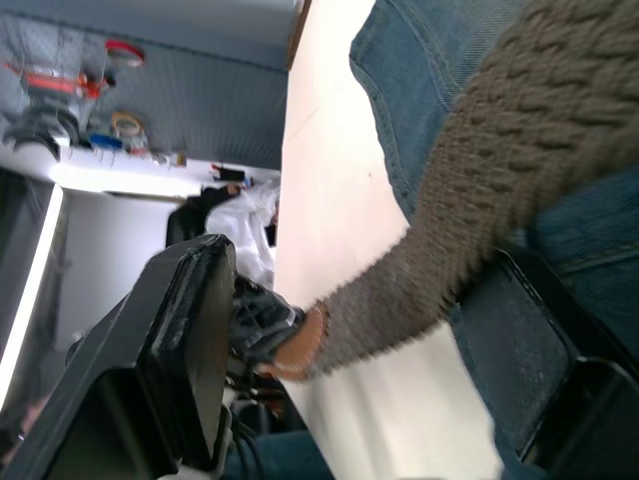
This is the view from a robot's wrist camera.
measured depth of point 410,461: 22 cm
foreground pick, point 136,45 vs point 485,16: point 485,16
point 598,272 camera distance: 10 cm
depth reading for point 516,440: 7 cm
